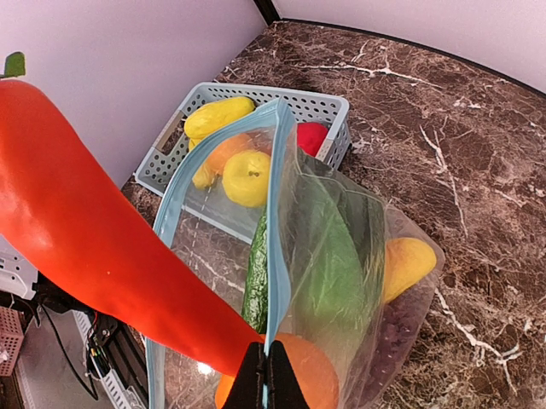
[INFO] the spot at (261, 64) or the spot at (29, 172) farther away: the spot at (261, 64)
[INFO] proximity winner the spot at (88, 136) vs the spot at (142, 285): the spot at (142, 285)
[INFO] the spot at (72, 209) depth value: 3 inches
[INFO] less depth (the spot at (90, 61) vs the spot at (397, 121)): the spot at (397, 121)
